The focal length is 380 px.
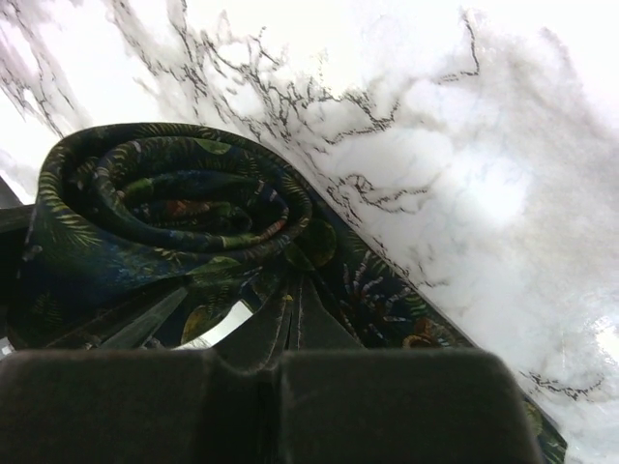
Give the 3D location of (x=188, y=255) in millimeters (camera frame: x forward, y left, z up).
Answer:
(90, 29, -5)

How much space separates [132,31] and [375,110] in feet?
0.371

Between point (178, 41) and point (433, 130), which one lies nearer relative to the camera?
point (433, 130)

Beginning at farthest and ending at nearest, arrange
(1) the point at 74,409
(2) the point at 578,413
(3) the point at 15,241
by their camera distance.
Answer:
(2) the point at 578,413
(3) the point at 15,241
(1) the point at 74,409

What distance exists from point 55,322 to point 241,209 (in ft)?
0.206

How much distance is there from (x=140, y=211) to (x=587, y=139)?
119mm

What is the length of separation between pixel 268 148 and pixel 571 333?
0.380 feet

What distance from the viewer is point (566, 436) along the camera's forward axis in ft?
0.405

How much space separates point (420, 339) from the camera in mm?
134

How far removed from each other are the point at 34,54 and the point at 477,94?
0.726ft

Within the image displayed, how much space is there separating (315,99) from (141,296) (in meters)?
0.081

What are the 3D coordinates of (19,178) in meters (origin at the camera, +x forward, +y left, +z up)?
(0.258, 0.201, 0.038)

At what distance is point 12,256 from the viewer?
0.322ft

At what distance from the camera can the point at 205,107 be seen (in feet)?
0.496

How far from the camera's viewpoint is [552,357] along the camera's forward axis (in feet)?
0.382

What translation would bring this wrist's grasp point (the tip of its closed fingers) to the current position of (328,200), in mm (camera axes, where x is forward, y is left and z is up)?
(-12, -12, 32)

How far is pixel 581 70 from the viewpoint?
8.9 cm

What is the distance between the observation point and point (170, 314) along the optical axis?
0.119m

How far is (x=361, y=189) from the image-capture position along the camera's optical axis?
0.425ft

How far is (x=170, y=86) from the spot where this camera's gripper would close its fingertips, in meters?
0.097

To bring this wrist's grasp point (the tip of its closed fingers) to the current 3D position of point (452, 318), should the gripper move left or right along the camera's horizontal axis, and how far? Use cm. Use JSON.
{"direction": "right", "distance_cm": 5.4}

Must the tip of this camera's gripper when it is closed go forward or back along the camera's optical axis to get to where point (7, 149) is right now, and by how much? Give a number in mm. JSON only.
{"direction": "forward", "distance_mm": 103}

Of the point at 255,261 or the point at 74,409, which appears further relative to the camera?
the point at 255,261

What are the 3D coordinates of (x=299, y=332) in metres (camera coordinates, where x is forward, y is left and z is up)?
(0.091, 0.003, -0.024)

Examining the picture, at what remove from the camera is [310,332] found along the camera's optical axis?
0.091 meters

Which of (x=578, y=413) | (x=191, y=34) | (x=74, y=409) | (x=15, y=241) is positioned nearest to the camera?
(x=74, y=409)

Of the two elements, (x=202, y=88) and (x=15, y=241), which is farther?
(x=202, y=88)
